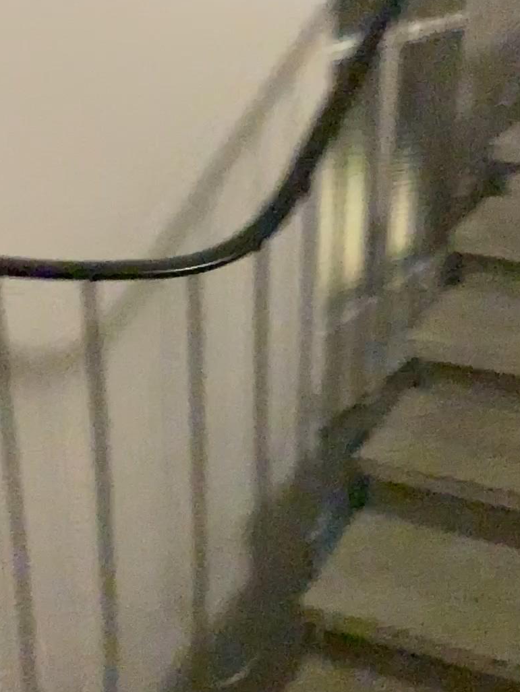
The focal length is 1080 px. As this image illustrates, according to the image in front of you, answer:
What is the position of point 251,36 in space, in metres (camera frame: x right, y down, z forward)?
(-0.02, -0.64, 2.23)

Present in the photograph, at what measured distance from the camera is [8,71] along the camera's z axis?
167 cm

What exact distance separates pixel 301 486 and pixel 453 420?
600 mm

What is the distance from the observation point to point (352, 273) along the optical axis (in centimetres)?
268

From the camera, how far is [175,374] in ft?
7.49

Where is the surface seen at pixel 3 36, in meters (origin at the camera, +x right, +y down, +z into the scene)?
(-0.38, -0.46, 1.65)

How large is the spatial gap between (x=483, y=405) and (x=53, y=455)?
980 mm

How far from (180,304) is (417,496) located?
676mm

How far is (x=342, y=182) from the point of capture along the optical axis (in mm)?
2651

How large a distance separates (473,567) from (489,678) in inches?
9.1

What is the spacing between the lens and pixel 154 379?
223cm

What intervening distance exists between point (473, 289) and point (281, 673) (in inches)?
46.4

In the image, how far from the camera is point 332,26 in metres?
2.55

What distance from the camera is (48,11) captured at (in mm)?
1713

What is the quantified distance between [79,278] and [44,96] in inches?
12.2

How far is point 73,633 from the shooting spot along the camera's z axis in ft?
7.07

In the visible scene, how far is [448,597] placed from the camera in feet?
6.80

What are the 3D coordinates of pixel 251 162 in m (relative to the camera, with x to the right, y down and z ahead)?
(-0.02, -0.40, 2.34)
